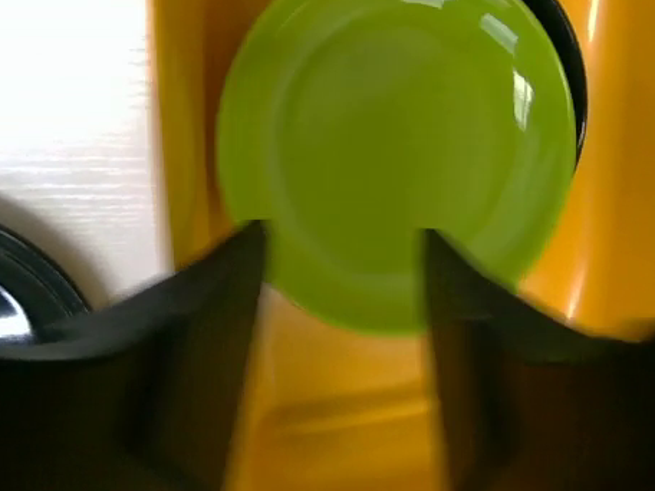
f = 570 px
(1) 0.05 m forward along the gripper axis — would that still leave it short of the lime plate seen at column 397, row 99? Return a boolean.
Solution: true
(2) The lime plate: left or right of the hand? Tell me briefly.
Solution: Right, as far as I can tell.
